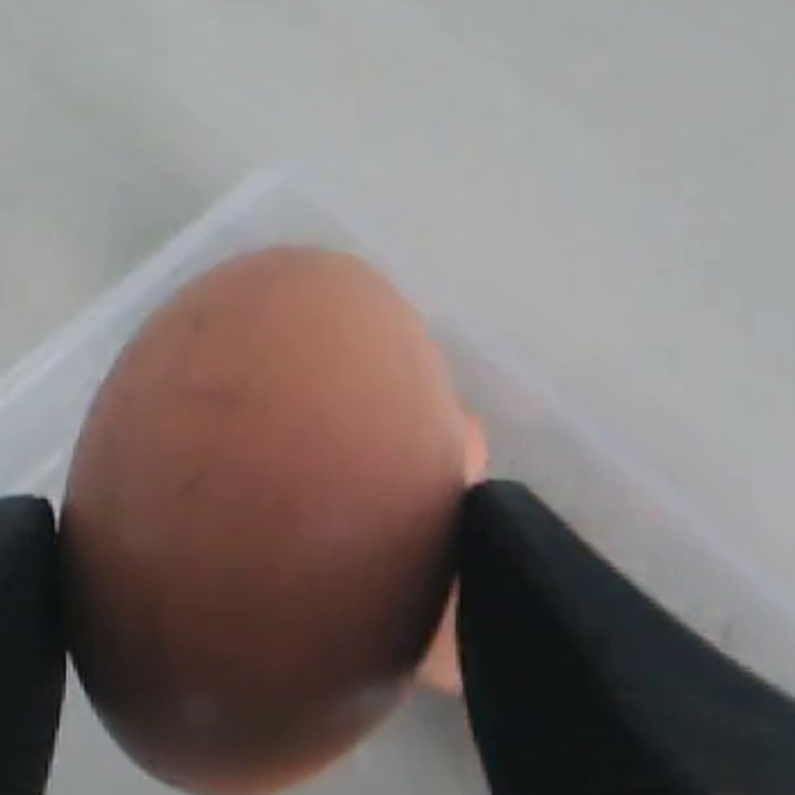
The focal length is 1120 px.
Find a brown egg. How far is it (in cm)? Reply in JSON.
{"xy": [263, 497], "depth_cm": 9.8}
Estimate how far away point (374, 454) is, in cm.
10.2
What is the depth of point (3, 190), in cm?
38.2
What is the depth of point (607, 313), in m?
0.35
